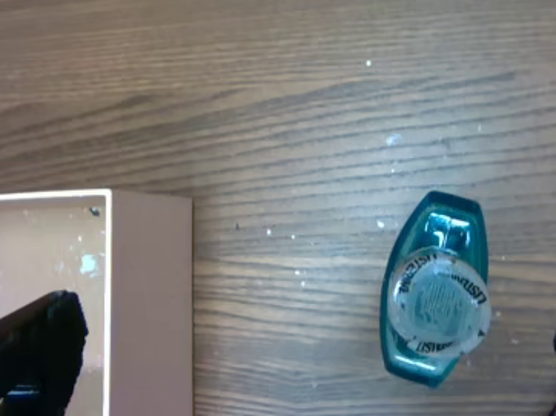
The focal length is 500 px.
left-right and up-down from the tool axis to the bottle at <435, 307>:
Right 4.3 centimetres, down 5.6 centimetres.
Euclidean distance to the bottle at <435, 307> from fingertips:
9.5 centimetres.
